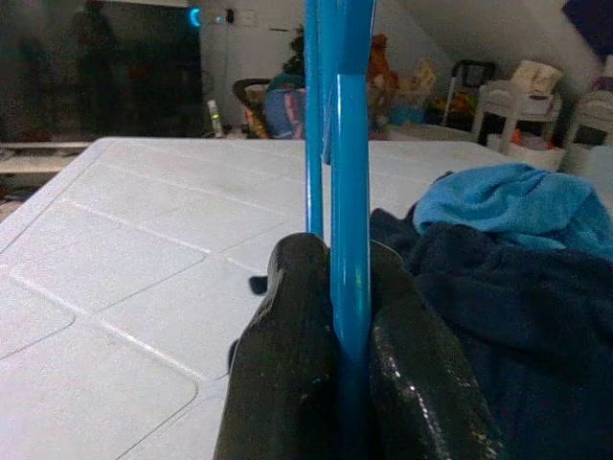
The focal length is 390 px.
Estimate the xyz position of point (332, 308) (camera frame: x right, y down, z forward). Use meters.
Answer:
(0.004, 0.014, 0.068)

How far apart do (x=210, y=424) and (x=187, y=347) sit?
0.204 ft

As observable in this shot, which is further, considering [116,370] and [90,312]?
[90,312]

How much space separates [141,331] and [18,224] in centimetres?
24.2

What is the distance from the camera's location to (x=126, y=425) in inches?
8.09

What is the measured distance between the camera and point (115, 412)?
0.694 feet

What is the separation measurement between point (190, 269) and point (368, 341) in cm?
30.2

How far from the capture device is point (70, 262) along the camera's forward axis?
0.346 meters

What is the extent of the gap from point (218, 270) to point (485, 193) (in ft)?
0.769

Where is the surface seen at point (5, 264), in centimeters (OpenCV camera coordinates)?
(-26.4, 3.2, 33.6)

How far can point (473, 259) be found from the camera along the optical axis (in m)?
0.272

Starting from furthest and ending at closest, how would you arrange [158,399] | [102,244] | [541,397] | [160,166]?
1. [160,166]
2. [102,244]
3. [158,399]
4. [541,397]

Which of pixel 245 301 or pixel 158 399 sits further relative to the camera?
pixel 245 301

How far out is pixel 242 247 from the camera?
0.384m

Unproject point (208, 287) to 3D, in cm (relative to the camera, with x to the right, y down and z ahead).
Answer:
(-8.4, 4.9, 32.1)

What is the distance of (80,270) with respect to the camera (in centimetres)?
33.4

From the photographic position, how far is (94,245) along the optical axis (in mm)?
373

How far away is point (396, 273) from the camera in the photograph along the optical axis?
0.075 m

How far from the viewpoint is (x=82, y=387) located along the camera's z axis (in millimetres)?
225

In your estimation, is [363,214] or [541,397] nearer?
[363,214]

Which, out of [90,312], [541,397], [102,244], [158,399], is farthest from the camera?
[102,244]

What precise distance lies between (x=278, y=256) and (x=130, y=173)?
0.553 metres

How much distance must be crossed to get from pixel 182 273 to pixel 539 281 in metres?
0.271
